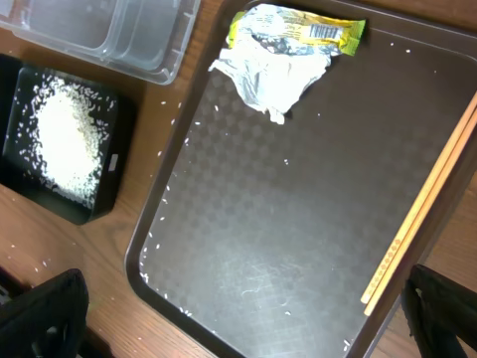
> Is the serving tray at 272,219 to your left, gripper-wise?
No.
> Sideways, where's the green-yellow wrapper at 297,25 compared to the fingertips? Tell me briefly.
5.5 centimetres right, approximately.
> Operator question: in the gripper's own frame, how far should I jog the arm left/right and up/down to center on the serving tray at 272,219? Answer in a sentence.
The in-plane displacement from the gripper axis to the serving tray at 272,219 amounts to 3.5 centimetres right and 12.1 centimetres down.
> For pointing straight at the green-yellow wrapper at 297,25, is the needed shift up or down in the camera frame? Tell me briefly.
Up, in its own frame.
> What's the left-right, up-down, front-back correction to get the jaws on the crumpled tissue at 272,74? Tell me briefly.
Should be 3.2 centimetres right, 3.0 centimetres up and 27.7 centimetres forward.
